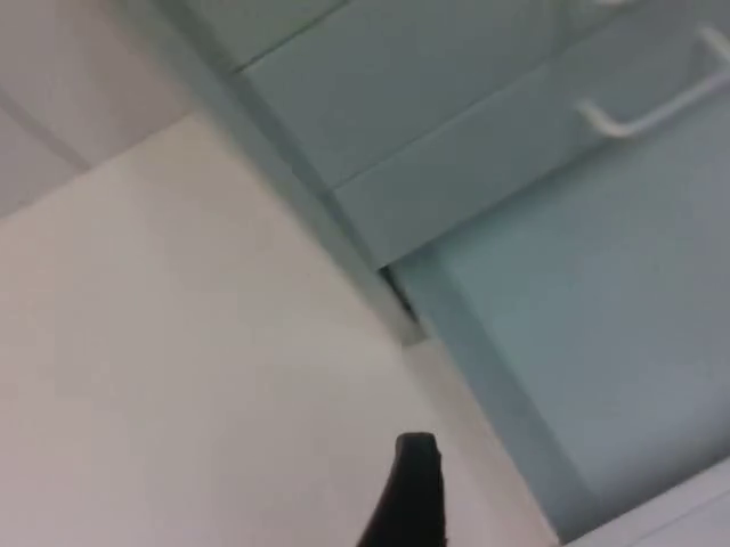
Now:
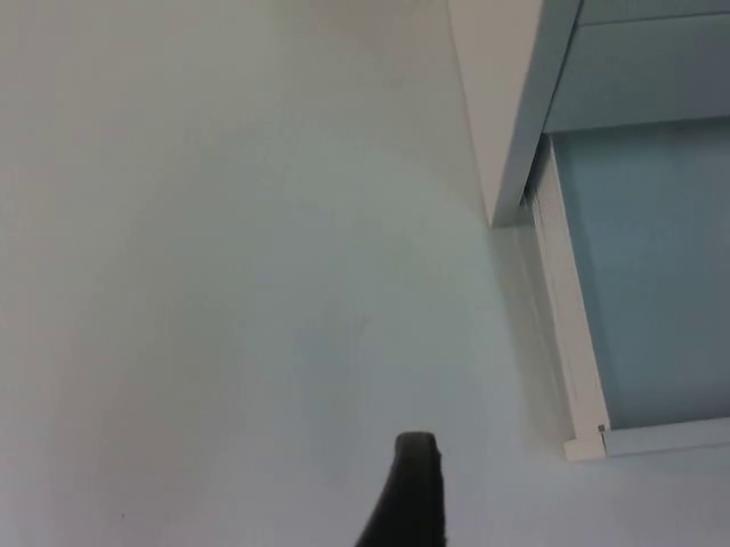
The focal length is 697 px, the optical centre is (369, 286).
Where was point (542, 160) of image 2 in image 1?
[400, 286]
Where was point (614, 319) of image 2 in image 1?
[548, 395]
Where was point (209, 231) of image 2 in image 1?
[150, 464]
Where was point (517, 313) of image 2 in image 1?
[455, 428]
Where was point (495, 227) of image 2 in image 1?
[406, 346]
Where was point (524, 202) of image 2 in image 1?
[416, 318]
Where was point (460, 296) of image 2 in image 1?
[396, 432]
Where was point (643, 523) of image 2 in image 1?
out of view
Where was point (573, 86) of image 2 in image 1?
[370, 229]
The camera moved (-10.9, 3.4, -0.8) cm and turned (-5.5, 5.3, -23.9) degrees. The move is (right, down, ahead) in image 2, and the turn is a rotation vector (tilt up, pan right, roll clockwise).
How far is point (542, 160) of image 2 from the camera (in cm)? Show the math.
Match in image 1: (400, 286)
Lens distortion: small
With the camera's turn undone = (400, 286) rotated by (5.5, -5.3, 23.9) degrees = (348, 220)
Parallax in x = 348 − 542 = -194 px
Pixels from centre = 348 − 369 = -21 px
Depth = (focal length × move right − pixels from centre × move ahead) / parallax = (697 × (-10.9) − (-21) × (-0.8)) / (-194) = (-7597.3 − 16.8) / (-194) = -7614.1 / (-194) = 39.2 cm
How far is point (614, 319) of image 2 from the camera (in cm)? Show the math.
Match in image 1: (548, 395)
Lens distortion: small
With the camera's turn undone = (548, 395) rotated by (5.5, -5.3, 23.9) degrees = (437, 376)
Parallax in x = 437 − 614 = -177 px
Pixels from centre = 437 − 369 = 68 px
Depth = (focal length × move right − pixels from centre × move ahead) / parallax = (697 × (-10.9) − 68 × (-0.8)) / (-177) = (-7597.3 − (-54.4)) / (-177) = -7542.9 / (-177) = 42.6 cm
